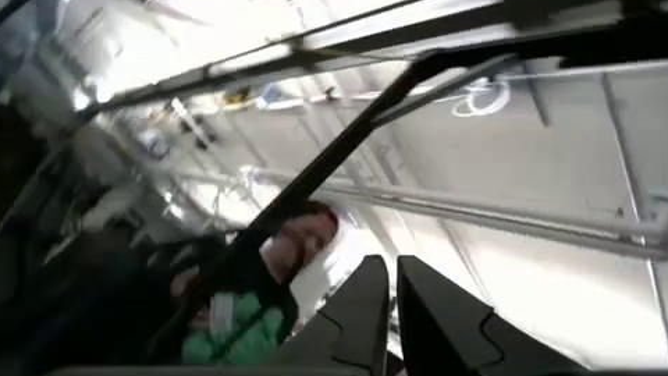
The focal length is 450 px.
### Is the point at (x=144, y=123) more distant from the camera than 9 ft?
Yes

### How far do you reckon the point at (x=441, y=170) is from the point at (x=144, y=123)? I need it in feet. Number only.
11.7

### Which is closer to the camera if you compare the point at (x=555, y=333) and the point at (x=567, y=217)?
point at (x=567, y=217)

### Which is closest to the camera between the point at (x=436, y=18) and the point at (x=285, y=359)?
point at (x=285, y=359)

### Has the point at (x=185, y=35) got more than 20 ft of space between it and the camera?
No

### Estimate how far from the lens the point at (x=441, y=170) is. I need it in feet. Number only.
10.4

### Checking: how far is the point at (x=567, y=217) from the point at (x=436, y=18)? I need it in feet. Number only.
5.9

